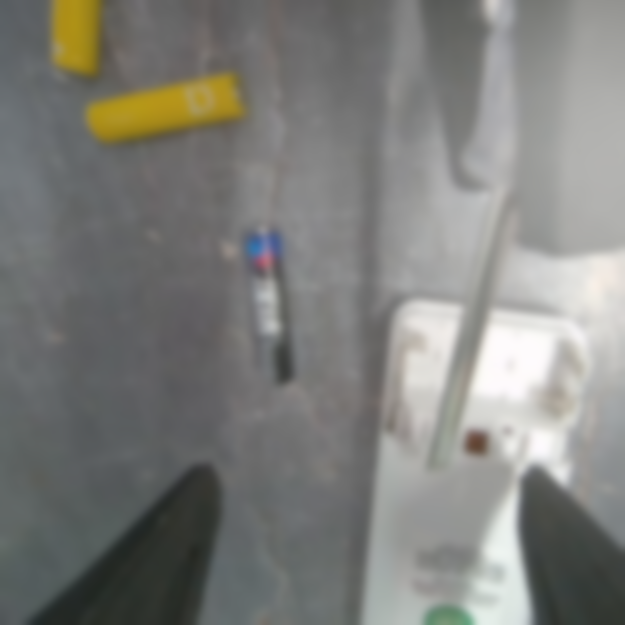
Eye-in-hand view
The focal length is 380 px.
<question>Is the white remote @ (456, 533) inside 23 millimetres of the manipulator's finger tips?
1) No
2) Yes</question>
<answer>1)</answer>
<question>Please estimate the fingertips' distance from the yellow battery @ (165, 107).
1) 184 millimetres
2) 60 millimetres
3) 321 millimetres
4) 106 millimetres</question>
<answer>4)</answer>
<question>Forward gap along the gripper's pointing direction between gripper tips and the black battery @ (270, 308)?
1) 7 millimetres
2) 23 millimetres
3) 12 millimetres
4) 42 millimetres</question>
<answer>4)</answer>
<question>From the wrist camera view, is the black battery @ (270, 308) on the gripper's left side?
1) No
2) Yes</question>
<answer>2)</answer>
